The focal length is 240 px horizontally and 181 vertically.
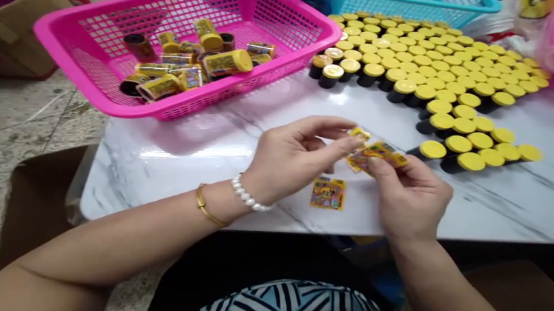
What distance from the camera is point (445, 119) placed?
1.077 ft

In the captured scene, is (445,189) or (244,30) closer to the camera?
(445,189)

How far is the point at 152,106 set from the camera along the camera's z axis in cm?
25.0

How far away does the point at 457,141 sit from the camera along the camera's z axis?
12.44 inches

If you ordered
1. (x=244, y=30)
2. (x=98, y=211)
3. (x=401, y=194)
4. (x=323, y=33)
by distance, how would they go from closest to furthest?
(x=401, y=194) < (x=98, y=211) < (x=323, y=33) < (x=244, y=30)

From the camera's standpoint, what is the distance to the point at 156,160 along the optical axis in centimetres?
32.4

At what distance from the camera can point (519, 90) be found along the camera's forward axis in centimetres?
36.5

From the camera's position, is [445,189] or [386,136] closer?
[445,189]

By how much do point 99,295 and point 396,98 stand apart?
48.6cm

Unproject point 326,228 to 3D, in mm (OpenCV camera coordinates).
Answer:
(60, 114, 305)

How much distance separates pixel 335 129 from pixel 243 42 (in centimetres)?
32.1

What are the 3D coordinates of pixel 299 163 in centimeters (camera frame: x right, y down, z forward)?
(2.0, 0.8, 21.1)

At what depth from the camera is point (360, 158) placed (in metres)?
0.266

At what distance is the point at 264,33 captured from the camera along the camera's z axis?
41.9cm

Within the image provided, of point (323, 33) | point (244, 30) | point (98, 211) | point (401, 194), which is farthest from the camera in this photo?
point (244, 30)

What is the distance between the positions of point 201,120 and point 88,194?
177 mm

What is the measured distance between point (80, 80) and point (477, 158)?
1.618ft

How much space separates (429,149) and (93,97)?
40.4cm

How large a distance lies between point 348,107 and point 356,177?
0.148 meters

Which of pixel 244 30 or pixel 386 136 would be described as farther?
pixel 244 30

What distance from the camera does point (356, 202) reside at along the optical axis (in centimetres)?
31.8

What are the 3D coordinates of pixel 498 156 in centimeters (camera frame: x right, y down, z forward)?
(29.9, 0.1, 31.3)

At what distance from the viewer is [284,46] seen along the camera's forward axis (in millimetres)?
413
